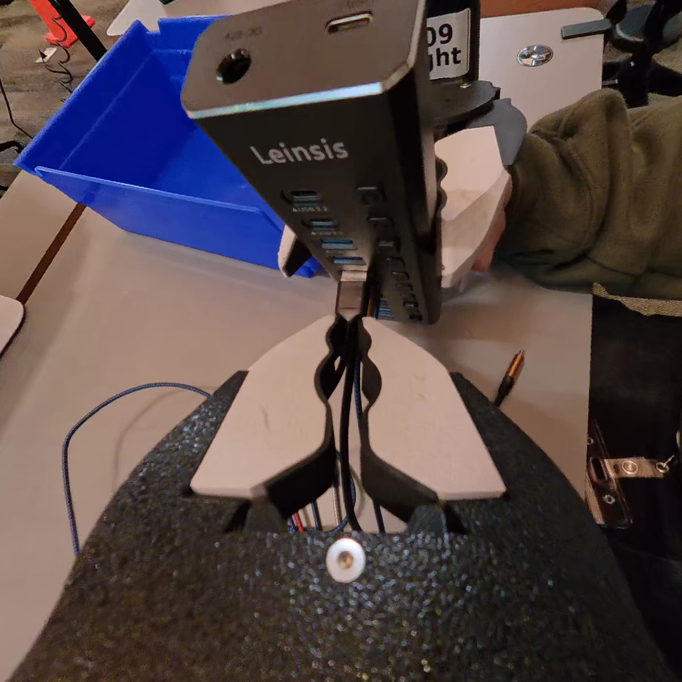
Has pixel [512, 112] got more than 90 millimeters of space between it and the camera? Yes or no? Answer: Yes.
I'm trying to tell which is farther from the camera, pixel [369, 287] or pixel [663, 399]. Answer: Pixel [663, 399].
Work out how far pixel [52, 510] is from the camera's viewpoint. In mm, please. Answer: 278 millimeters.
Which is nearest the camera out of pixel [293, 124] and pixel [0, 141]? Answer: Pixel [293, 124].
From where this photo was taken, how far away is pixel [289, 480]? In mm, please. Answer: 65 millimeters.
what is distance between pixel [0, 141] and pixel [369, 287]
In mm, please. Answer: 3123 millimeters.
